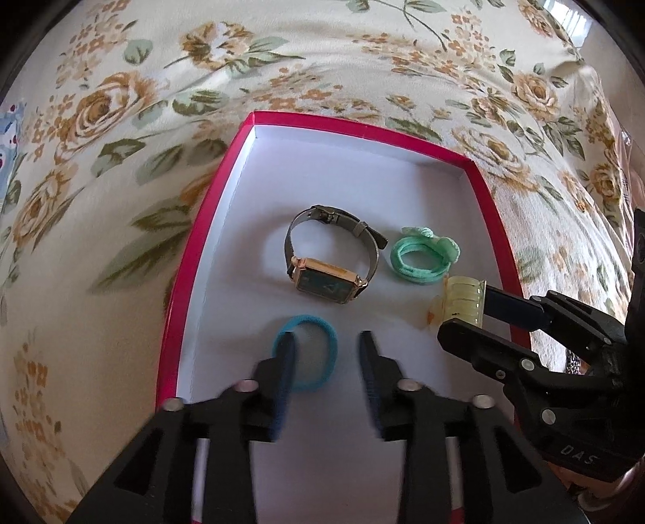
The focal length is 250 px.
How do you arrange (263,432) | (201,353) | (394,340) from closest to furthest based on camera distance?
(263,432) < (201,353) < (394,340)

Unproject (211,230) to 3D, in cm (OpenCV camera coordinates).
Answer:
(-7.2, -2.9, 14.1)

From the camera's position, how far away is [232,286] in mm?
139

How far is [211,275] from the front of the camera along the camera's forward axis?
0.456 ft

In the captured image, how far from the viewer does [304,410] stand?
118 mm

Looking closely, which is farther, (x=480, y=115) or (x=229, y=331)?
(x=480, y=115)

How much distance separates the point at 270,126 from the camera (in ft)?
0.599

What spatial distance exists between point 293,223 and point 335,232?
0.094ft

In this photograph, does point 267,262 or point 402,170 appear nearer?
point 267,262

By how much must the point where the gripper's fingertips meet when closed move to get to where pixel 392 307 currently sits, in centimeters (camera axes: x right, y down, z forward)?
(4.0, -1.6, 1.9)

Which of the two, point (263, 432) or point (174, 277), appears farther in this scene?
point (174, 277)

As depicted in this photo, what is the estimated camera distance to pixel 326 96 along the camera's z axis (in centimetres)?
23.5

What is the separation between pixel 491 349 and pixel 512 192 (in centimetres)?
22.5

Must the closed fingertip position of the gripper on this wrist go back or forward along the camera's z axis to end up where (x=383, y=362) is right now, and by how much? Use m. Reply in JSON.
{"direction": "back", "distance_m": 0.035}

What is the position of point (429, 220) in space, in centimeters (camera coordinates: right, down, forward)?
(8.1, -4.5, 18.3)

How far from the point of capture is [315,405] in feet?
0.393

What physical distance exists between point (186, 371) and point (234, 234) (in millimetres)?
89

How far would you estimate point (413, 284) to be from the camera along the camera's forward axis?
158 millimetres

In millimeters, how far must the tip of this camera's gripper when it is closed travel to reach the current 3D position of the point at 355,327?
20

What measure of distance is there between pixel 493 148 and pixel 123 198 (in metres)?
0.420

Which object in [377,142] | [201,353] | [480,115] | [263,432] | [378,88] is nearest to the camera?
[263,432]

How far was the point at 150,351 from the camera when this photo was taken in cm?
11.4

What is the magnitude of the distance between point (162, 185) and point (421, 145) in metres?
0.230

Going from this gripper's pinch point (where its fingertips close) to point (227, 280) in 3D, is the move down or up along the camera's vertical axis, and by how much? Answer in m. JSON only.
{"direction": "up", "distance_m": 0.032}

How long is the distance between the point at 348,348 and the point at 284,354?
0.154ft

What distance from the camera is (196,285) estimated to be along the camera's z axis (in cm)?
12.7

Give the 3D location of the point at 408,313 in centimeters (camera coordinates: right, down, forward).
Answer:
(5.1, 2.3, 15.0)
